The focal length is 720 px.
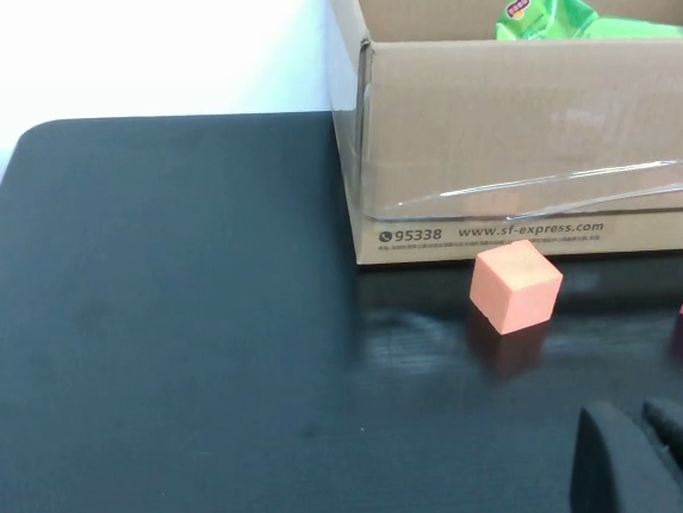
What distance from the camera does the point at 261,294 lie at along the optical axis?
0.451m

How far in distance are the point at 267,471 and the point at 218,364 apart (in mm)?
78

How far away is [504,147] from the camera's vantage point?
0.415m

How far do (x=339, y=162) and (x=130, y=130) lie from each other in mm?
178

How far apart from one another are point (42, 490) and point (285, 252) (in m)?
0.209

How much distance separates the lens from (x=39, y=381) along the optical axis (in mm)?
393

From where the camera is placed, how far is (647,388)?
397mm

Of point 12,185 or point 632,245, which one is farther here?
point 12,185

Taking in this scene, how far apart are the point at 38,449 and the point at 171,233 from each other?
0.180 m

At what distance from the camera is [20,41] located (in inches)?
23.01

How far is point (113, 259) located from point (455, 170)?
22.8 centimetres

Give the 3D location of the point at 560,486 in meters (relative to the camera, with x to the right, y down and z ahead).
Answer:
(0.106, 0.111, 0.347)

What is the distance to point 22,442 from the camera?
36.3 cm

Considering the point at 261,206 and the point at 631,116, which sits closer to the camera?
the point at 631,116

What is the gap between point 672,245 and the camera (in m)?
0.488

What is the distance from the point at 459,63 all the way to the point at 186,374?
0.730 ft

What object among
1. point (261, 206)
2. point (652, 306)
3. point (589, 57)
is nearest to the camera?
point (589, 57)

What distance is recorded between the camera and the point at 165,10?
22.94 inches

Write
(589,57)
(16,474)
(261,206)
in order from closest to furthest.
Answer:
(16,474) < (589,57) < (261,206)

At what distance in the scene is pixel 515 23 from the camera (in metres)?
0.516

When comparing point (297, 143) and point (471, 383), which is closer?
point (471, 383)

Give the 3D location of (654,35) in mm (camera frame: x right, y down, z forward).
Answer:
(197, -139, 456)

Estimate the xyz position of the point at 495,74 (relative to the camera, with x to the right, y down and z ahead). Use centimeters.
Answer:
(8.2, -9.7, 38.4)
